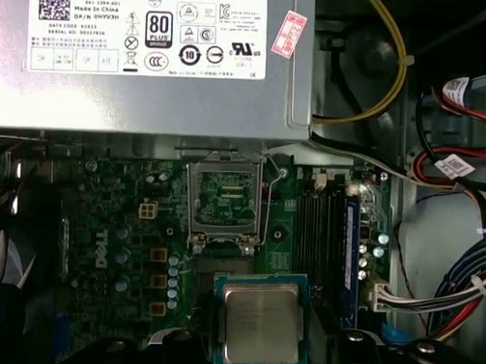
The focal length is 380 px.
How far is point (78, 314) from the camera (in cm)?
26.0
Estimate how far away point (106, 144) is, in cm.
27.0
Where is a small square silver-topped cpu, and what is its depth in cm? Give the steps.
Location: (264, 323)
Edge pixels: (263, 284), (263, 363)
Span in the image = 363 - 284 = 79 px
Real span: about 3.2 cm
Distance from the camera = focal length * real span / span in the image = 380 * 3.2 / 79 = 15.4 cm
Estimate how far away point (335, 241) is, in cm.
26.5
